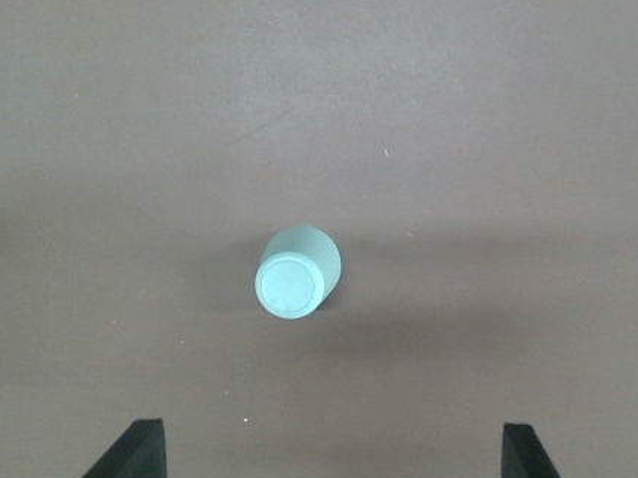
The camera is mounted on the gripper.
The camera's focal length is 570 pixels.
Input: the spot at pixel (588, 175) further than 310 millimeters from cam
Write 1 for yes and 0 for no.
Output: 1
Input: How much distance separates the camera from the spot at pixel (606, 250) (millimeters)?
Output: around 518 millimeters
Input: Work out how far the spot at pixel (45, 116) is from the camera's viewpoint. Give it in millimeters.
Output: around 549 millimeters
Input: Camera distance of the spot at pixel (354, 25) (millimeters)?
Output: around 507 millimeters
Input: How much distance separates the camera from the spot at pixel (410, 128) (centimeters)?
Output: around 51.7 centimeters
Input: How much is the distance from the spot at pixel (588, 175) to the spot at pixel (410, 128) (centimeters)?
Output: around 17.1 centimeters
